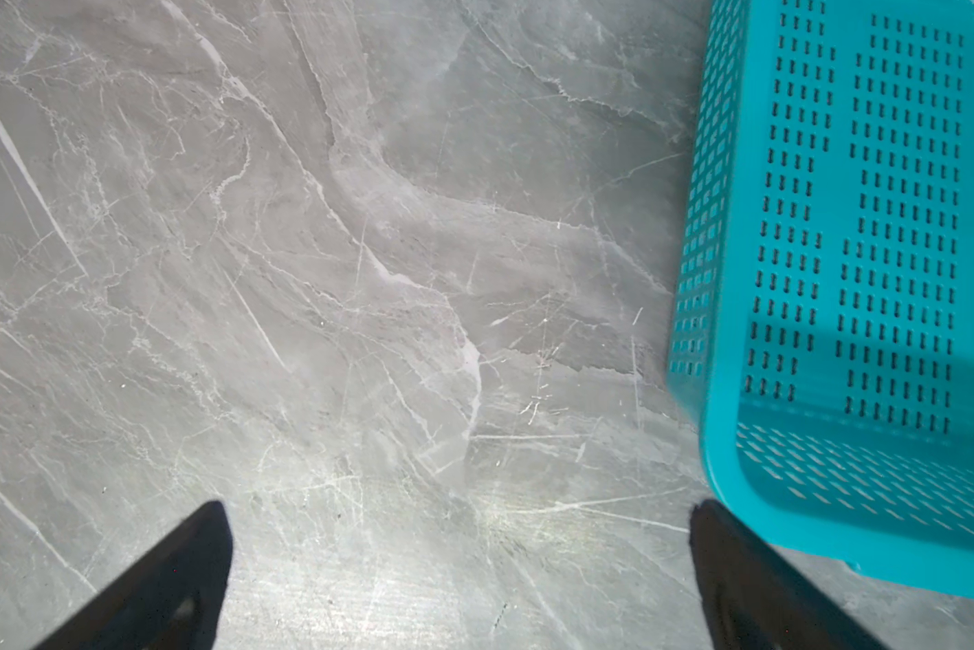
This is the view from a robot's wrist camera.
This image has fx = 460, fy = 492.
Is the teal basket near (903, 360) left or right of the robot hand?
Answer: right
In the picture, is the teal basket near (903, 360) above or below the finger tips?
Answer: above
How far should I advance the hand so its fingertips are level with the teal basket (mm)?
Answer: 174
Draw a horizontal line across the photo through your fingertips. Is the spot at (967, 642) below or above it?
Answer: below
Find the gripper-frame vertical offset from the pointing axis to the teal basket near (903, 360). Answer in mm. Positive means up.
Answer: -92
